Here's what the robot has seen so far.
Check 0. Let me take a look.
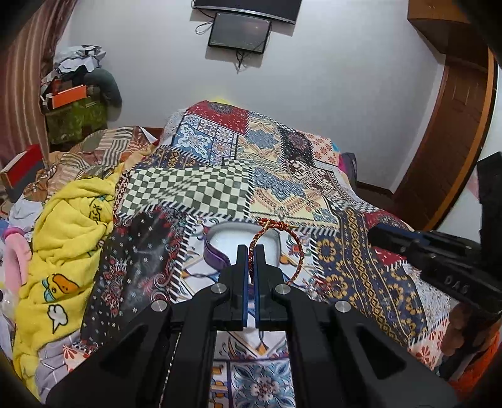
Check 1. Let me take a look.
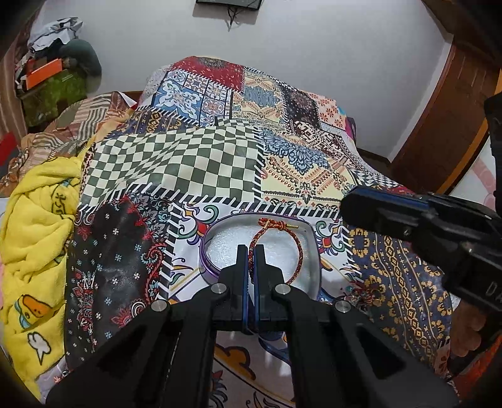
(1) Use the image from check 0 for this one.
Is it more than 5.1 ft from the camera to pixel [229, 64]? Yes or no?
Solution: no
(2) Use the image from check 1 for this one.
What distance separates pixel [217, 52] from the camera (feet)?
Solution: 3.3 ft
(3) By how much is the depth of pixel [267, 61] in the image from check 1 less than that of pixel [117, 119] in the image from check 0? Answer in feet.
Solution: 0.6 ft
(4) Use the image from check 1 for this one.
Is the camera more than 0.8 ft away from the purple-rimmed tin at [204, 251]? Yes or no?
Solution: no
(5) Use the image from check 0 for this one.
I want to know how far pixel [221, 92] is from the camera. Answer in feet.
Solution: 4.2 ft
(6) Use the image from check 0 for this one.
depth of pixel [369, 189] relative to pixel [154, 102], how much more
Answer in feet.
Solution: 2.3 ft
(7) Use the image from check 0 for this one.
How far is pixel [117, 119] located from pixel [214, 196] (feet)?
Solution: 5.4 ft
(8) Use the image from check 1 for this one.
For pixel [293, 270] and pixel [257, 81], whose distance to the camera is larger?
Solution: pixel [257, 81]
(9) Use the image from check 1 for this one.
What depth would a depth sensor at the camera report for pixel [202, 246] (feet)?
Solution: 0.5 ft
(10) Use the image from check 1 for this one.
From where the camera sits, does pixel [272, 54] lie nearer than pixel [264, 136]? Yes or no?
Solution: no
